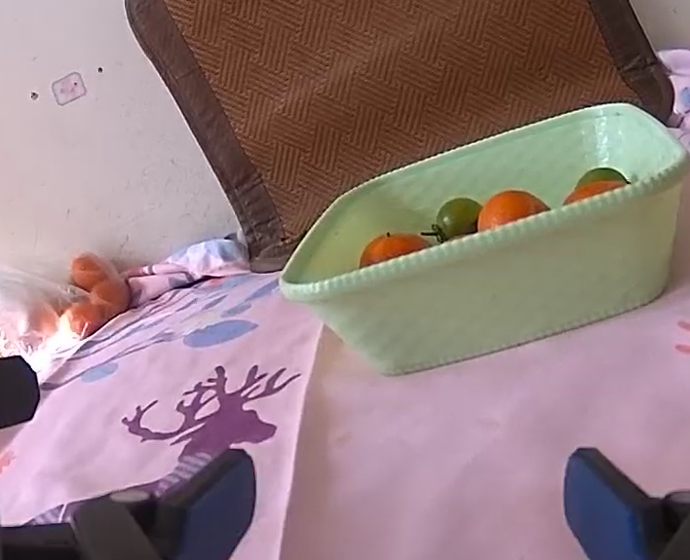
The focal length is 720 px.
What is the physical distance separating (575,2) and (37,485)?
0.506 m

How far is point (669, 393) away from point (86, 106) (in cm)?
57.6

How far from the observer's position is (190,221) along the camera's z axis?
65.9 cm

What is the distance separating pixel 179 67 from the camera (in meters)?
0.601

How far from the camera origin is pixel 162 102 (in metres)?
0.623

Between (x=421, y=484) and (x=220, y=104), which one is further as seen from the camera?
(x=220, y=104)

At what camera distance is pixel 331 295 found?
26.6 cm

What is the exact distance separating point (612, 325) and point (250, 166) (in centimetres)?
42.4

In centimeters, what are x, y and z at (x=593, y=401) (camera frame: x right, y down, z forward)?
(7.9, 3.9, 22.2)

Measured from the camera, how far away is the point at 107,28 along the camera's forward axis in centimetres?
60.3

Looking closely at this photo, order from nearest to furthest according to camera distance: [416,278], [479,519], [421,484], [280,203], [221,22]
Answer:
[479,519]
[421,484]
[416,278]
[221,22]
[280,203]

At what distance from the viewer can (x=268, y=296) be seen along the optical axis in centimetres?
48.1

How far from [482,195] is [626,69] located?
0.245 meters

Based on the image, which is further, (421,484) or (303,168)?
(303,168)

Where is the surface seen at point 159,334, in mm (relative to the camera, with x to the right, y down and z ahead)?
(-131, 38, 500)

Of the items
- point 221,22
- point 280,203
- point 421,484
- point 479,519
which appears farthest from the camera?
point 280,203

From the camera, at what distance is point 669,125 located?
505 millimetres

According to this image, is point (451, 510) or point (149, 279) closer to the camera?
point (451, 510)

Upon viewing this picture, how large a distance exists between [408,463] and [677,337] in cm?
10.1

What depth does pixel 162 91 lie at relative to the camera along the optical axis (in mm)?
619

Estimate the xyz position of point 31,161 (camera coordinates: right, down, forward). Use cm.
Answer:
(-30.5, -11.5, 65.5)

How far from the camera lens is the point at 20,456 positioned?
1.239ft

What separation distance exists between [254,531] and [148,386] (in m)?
0.189
